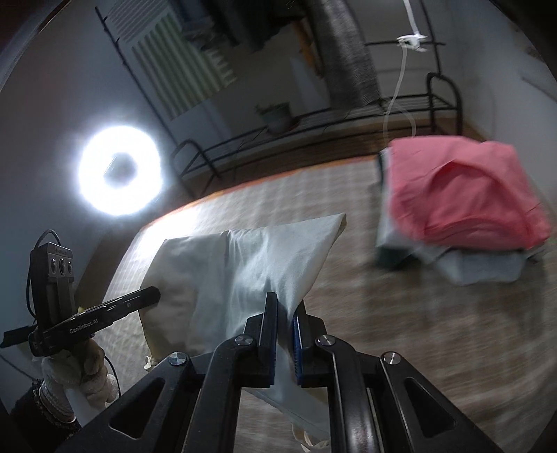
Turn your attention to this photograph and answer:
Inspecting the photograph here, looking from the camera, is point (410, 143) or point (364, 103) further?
point (364, 103)

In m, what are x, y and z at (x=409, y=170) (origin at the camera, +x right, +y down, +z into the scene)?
(0.160, -0.087, 0.215)

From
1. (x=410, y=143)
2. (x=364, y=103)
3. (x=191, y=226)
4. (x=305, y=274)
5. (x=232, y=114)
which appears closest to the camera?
(x=305, y=274)

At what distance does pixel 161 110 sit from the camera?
89.3cm

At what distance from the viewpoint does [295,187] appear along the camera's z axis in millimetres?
422

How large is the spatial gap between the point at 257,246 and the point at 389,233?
0.141m

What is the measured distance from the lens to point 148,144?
0.539m

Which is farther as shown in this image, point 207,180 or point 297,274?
point 207,180

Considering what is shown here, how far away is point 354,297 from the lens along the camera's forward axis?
0.235 m

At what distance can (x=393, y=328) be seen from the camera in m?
0.193

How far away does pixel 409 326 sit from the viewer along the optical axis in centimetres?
18.6

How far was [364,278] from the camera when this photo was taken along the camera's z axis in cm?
24.4

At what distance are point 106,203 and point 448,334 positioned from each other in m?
0.860

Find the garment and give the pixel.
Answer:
(244, 265)

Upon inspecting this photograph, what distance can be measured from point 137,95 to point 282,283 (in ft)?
4.397

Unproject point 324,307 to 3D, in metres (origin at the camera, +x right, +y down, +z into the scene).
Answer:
(0.056, 0.079, 0.244)

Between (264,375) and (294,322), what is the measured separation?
0.034 metres

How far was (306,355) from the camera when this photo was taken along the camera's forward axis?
73 mm
